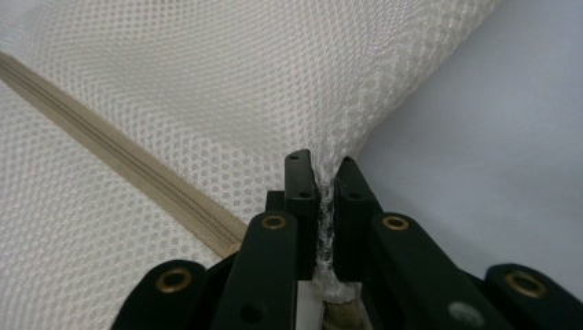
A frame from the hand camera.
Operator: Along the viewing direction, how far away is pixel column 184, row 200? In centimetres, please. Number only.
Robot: 13.7
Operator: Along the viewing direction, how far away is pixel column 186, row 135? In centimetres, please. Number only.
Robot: 15.8
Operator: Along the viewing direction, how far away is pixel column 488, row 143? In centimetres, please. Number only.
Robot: 13.6
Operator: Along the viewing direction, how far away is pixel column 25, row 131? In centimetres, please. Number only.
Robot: 18.6
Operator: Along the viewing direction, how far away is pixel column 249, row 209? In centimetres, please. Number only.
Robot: 12.2
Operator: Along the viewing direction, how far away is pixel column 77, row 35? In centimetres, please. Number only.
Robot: 20.3
